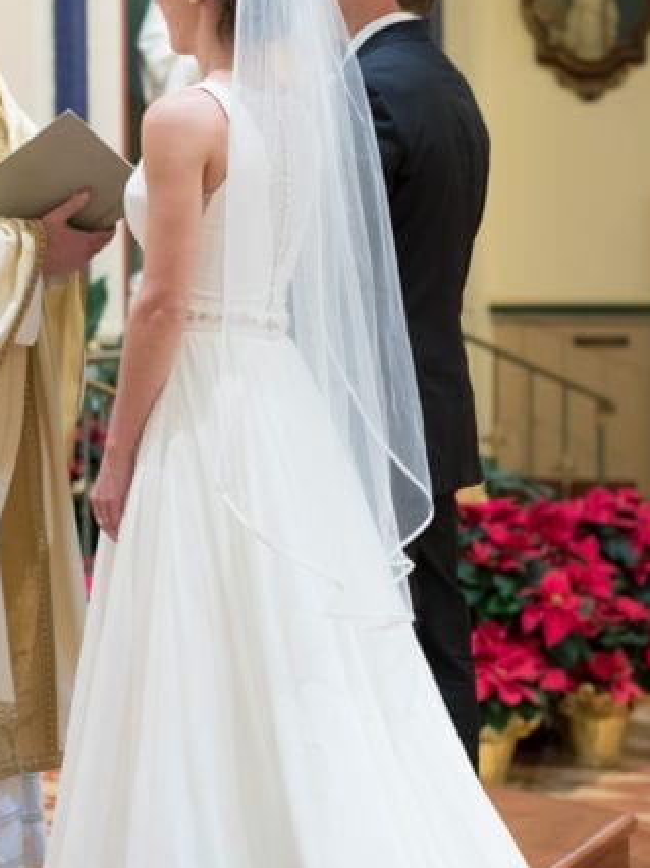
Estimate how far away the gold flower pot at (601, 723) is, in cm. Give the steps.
Edge pixels: (590, 686), (590, 769)
True span ~ 24.5 cm
Apparent span = 769 - 686 = 83 px
Focal length ~ 2670 px
Depth = focal length * true span / apparent span = 2670 * 24.5 / 83 = 788.1 cm
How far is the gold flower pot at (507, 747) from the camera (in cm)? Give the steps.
Edge pixels: (521, 717), (484, 785)
True span ~ 21.6 cm
Apparent span = sqrt((521 - 484)**2 + (785 - 717)**2) = 77 px
Depth = focal length * true span / apparent span = 2670 * 21.6 / 77 = 749.0 cm
